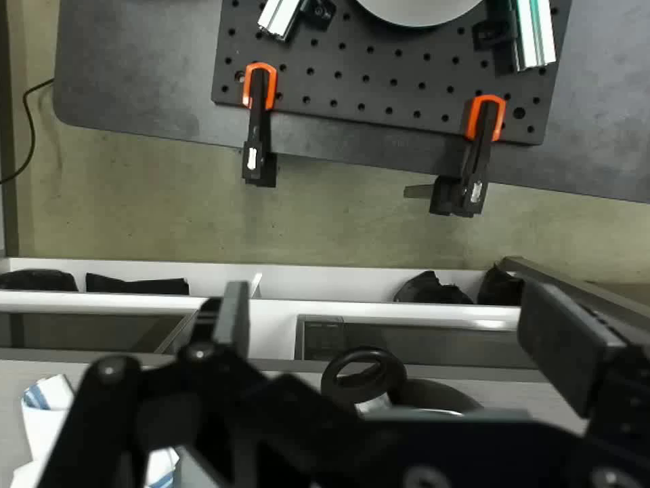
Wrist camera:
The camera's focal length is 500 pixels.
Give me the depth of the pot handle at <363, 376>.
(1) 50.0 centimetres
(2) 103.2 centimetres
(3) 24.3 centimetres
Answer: (1) 50.0 centimetres
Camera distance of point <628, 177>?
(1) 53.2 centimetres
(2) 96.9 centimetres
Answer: (1) 53.2 centimetres
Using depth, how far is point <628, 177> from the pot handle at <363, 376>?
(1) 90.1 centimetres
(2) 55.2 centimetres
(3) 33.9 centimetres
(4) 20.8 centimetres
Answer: (3) 33.9 centimetres
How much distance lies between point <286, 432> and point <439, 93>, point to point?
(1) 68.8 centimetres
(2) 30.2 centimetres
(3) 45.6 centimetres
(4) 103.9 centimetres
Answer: (3) 45.6 centimetres
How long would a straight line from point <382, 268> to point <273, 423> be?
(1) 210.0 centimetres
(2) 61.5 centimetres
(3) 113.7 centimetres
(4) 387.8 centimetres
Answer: (3) 113.7 centimetres
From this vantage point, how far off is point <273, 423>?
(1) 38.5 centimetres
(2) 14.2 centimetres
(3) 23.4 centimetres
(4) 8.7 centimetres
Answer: (4) 8.7 centimetres
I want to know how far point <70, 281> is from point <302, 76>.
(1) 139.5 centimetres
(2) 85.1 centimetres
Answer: (2) 85.1 centimetres
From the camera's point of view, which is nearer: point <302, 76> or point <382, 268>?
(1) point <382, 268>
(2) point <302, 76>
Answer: (2) point <302, 76>
